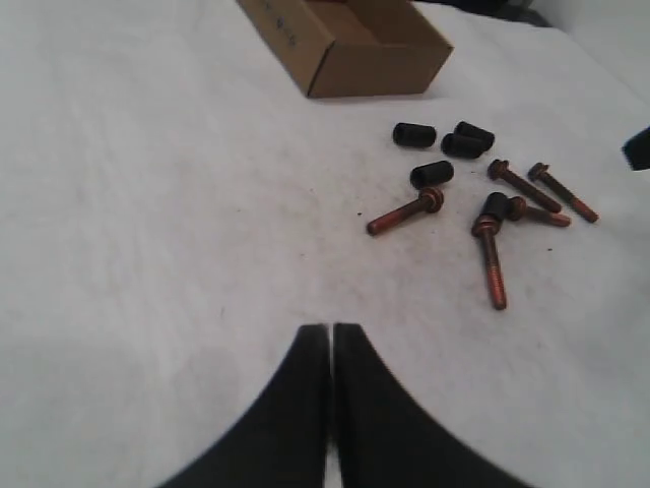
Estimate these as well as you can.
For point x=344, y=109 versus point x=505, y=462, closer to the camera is point x=505, y=462.
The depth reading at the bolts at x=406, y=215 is 35.1cm.
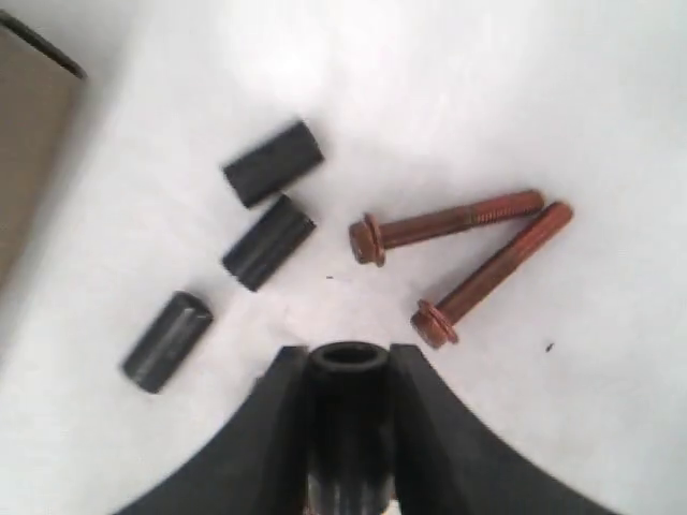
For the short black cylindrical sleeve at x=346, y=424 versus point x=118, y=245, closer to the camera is the short black cylindrical sleeve at x=346, y=424.
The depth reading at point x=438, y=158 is 20.2cm.
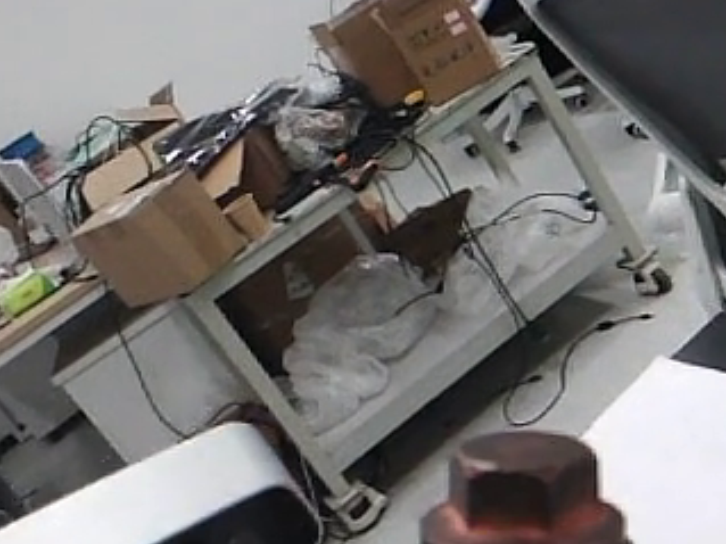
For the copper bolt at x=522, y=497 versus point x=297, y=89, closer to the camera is the copper bolt at x=522, y=497.
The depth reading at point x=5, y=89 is 415.4cm.
